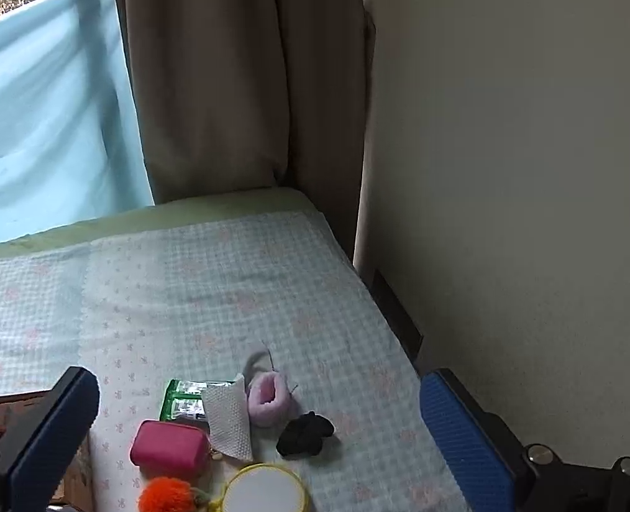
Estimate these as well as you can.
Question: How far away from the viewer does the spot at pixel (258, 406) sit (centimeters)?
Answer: 47.3

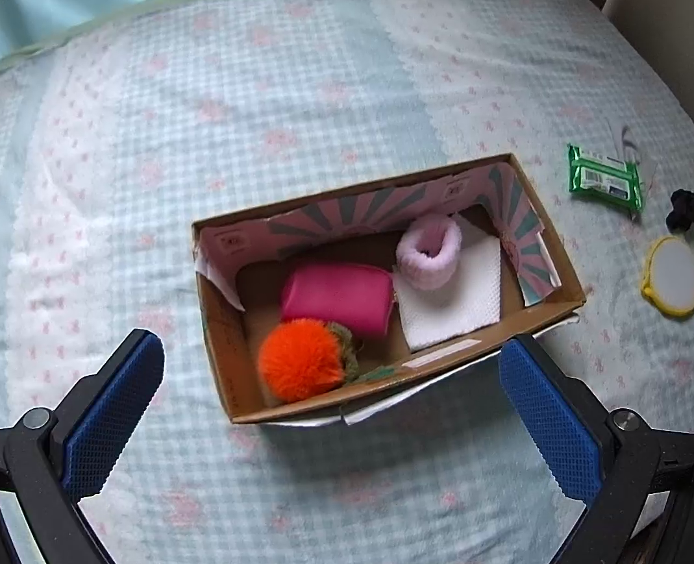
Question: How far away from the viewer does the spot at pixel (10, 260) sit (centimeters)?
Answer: 39.9

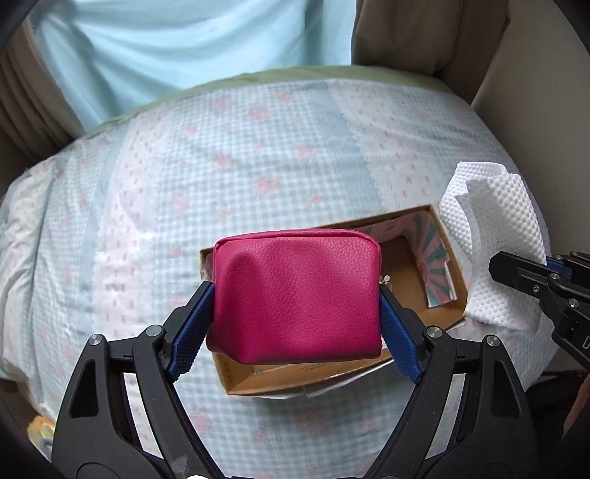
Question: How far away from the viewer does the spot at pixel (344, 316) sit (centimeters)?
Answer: 9.7

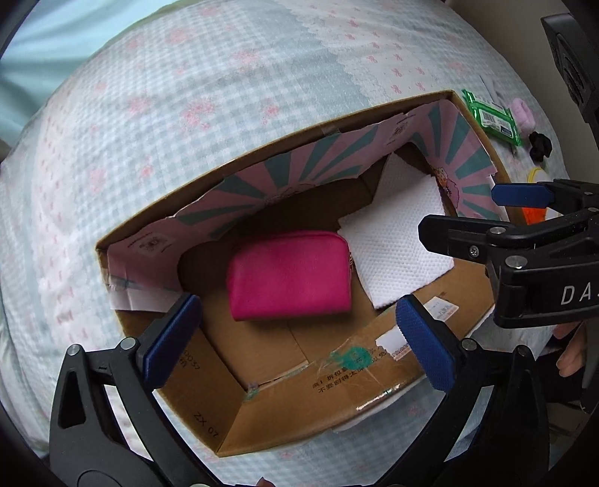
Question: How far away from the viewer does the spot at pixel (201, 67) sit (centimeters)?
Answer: 23.6

